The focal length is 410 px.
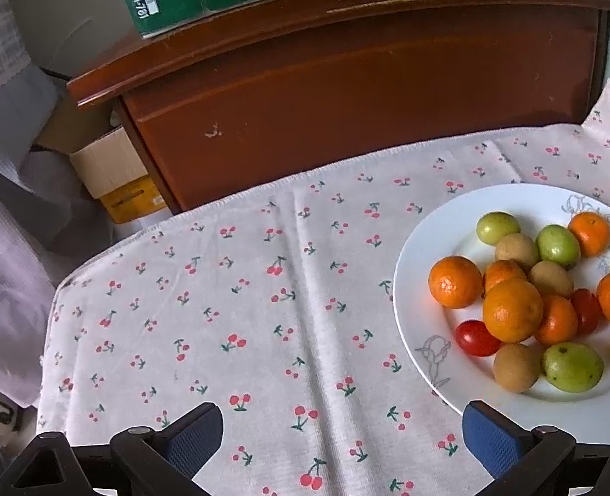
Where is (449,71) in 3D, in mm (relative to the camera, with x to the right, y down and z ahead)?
(119, -157, 316)

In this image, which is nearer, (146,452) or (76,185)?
(146,452)

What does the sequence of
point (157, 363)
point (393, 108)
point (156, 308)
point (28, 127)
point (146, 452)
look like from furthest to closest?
point (28, 127)
point (393, 108)
point (156, 308)
point (157, 363)
point (146, 452)

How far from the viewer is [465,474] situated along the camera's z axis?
176mm

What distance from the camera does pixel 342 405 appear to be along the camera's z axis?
22.1 centimetres

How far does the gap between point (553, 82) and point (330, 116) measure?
0.220 m

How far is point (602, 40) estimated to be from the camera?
28.5 cm

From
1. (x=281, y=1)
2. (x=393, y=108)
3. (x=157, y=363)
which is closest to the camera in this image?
(x=281, y=1)

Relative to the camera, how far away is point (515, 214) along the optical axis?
0.277m

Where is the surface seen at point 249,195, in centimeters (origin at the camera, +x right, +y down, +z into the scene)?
(-5.1, -4.9, 37.1)

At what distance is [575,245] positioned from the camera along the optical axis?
0.735ft

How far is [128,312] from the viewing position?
319 millimetres

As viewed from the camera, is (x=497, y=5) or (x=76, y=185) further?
(x=76, y=185)

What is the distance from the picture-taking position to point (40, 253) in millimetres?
447

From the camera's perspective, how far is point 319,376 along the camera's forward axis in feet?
0.782

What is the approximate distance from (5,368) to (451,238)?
606 mm

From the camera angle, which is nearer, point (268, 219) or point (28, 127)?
point (268, 219)

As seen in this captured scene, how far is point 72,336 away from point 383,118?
1.095 ft

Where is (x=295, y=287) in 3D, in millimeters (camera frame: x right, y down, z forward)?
(-7, 28, 291)

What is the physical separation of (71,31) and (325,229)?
0.643 metres

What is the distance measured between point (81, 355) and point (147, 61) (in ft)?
0.776

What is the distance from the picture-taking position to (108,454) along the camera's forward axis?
0.081 m

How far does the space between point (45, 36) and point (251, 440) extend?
2.486ft
